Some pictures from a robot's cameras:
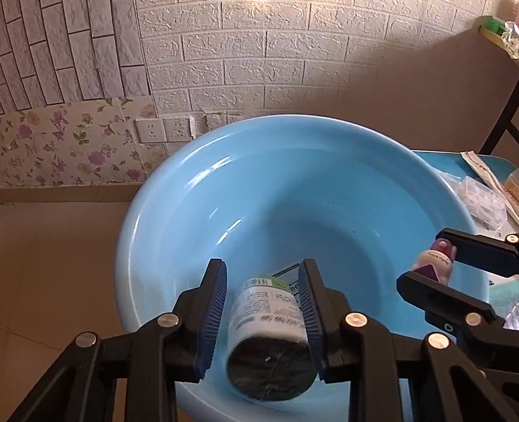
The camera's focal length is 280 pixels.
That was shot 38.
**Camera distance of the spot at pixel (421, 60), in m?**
about 0.582 m

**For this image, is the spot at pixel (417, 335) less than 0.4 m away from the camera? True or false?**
true

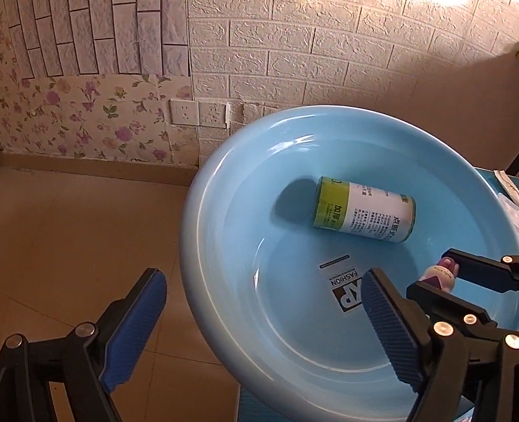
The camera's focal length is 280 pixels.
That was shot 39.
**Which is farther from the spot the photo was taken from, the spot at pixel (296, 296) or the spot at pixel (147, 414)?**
the spot at pixel (147, 414)

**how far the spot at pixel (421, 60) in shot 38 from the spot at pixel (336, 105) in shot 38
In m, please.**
about 0.284 m

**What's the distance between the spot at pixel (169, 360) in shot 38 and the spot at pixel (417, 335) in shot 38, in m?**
about 0.183 m

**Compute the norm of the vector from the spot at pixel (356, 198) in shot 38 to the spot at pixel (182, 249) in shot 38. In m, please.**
about 0.170 m

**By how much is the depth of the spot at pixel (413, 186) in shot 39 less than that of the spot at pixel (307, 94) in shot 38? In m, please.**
0.442 m

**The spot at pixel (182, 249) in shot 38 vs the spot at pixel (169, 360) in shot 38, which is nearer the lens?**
the spot at pixel (169, 360) in shot 38

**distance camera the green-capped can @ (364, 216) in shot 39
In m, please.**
about 0.230 m

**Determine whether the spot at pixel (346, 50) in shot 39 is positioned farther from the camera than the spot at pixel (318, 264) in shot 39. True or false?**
true

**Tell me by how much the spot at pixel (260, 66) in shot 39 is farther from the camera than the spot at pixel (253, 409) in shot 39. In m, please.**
about 0.465 m

